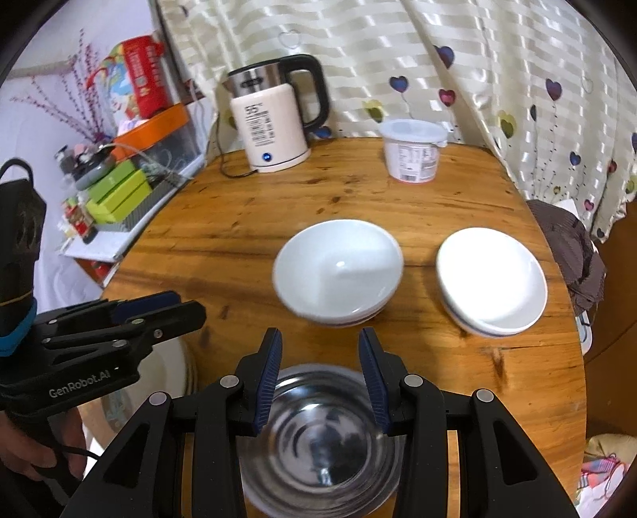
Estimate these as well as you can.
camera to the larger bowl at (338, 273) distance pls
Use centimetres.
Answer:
23.6 centimetres
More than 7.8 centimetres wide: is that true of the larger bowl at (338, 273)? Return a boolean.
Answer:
True
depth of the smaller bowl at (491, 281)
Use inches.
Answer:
7.8 inches
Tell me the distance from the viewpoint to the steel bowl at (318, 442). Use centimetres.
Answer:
16.7 centimetres
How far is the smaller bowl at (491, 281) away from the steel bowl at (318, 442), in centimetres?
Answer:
21.9 centimetres
